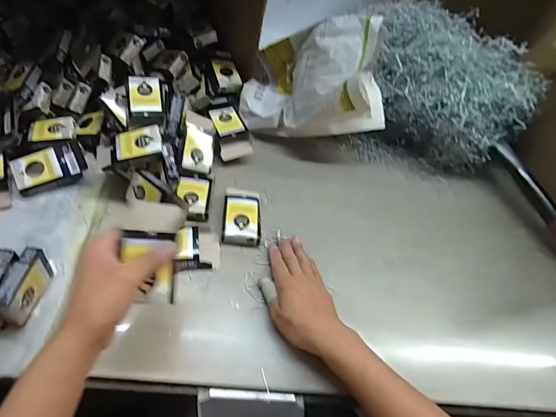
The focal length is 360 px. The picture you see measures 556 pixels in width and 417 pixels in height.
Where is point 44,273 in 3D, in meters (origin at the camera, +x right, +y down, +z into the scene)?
(-0.277, 0.077, 0.390)

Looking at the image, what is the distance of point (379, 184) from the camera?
0.642 m

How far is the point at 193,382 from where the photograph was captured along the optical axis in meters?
0.387

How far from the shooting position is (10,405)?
9.20 inches

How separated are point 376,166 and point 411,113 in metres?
0.104

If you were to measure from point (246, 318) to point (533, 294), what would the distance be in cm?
43.7

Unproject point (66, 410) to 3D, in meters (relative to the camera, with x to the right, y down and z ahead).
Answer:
(-0.165, 0.157, 0.258)

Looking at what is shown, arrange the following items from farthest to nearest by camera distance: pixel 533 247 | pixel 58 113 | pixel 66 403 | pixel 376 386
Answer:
pixel 533 247
pixel 58 113
pixel 376 386
pixel 66 403

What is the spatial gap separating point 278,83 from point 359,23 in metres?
0.172

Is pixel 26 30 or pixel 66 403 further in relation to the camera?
pixel 26 30

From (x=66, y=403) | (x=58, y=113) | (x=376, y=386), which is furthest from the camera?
(x=58, y=113)

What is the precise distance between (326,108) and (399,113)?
174mm

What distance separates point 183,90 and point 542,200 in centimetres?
61.4

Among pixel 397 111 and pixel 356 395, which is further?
pixel 397 111

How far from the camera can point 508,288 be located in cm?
57.9

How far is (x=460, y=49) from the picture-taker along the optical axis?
629 millimetres

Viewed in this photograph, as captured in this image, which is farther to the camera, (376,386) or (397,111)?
(397,111)

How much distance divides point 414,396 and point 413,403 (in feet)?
0.033

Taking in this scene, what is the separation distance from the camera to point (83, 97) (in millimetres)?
542

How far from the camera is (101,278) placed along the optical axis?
28.6 centimetres

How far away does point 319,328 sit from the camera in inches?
15.69

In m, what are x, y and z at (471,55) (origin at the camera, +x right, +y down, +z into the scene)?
(0.312, -0.252, 0.627)

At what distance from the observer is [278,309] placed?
42.4cm
